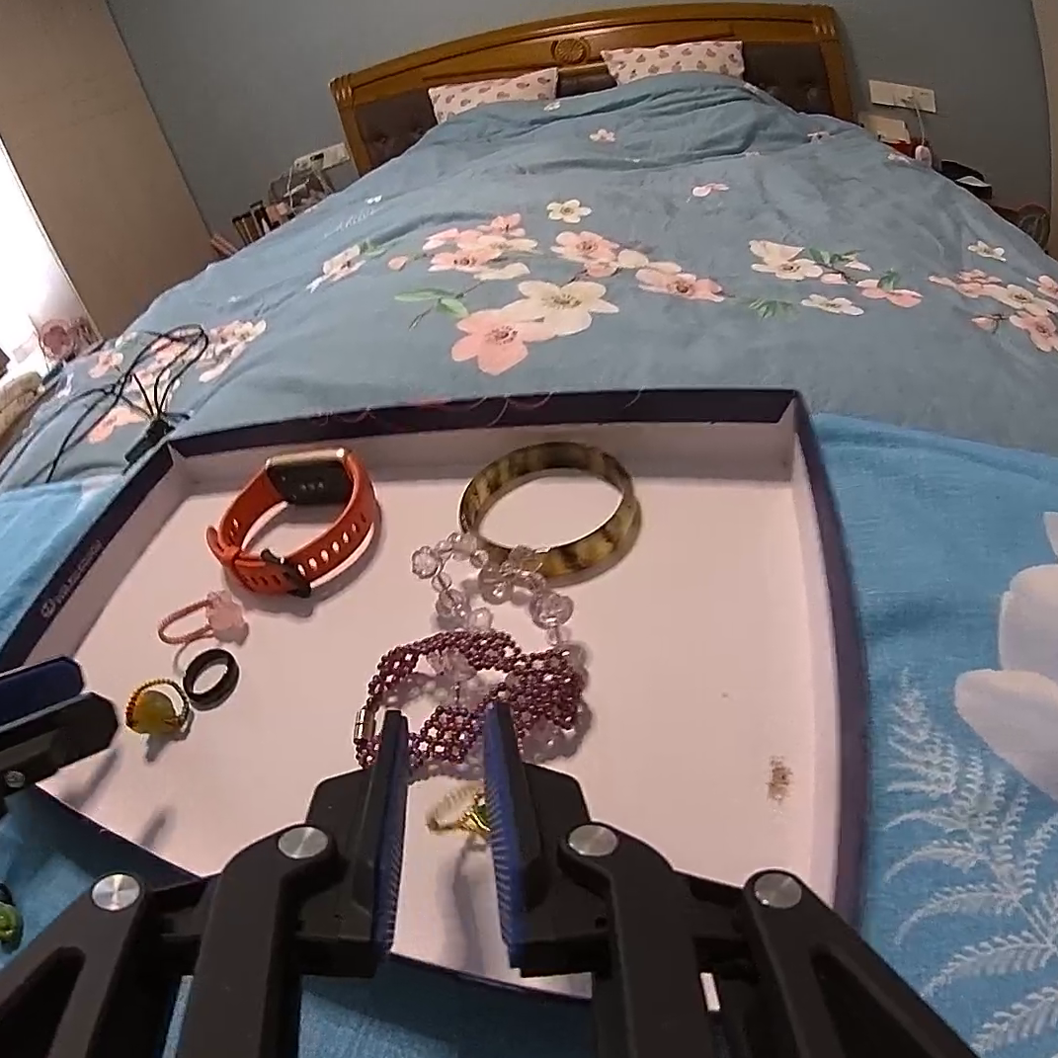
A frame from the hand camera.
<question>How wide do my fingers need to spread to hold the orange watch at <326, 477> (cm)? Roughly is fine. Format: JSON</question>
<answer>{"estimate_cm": 7}</answer>
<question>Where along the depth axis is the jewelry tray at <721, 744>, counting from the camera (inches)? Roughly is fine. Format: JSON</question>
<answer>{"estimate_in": 5}</answer>
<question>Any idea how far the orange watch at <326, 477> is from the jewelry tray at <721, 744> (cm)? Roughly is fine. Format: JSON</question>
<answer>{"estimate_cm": 18}</answer>
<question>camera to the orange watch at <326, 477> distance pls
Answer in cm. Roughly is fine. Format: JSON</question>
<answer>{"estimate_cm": 24}</answer>
